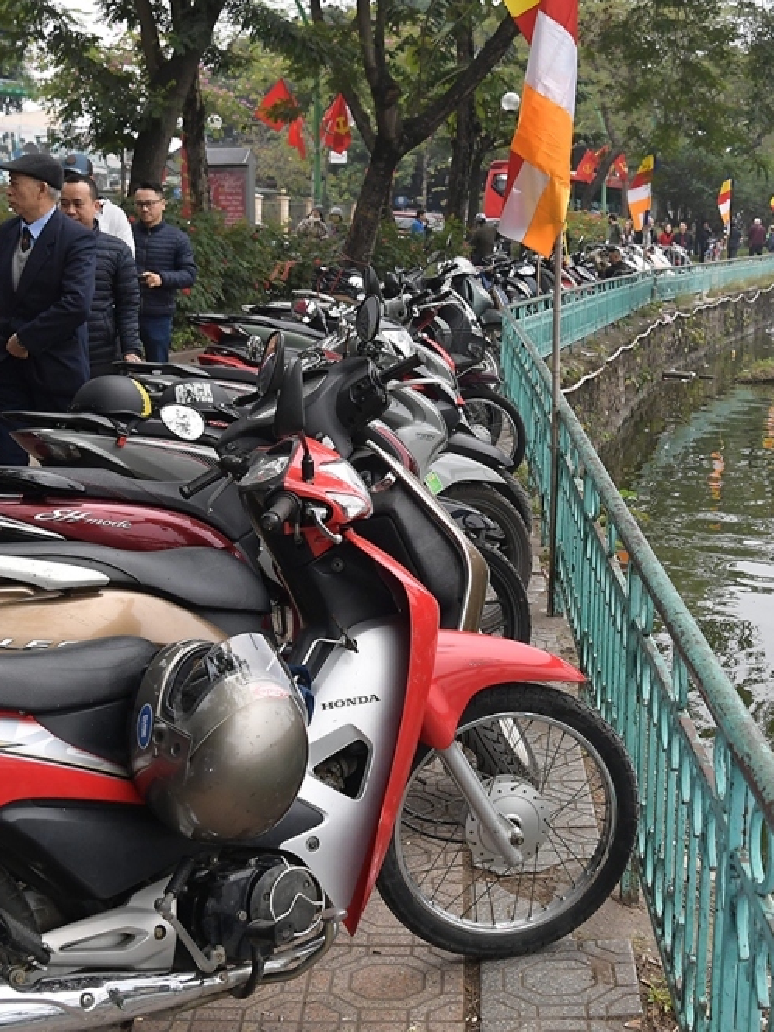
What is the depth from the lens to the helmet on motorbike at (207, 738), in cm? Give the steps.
Edges: (232, 637), (231, 843)
Actual span across the line of sight ≈ 34.7 cm
Span in the image = √((232 − 231)² + (843 − 637)²) = 206 px
Focal length ≈ 1520 px
Depth = focal length × actual span ÷ span in the image = 1520 × 34.7 ÷ 206 = 256.0 cm
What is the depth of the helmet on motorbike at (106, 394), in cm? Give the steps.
Edges: (71, 403), (152, 408)
Actual span across the line of sight ≈ 26.3 cm
Span in the image = √((152 − 71)² + (408 − 403)²) = 81 px
Depth = focal length × actual span ÷ span in the image = 1520 × 26.3 ÷ 81 = 493.5 cm
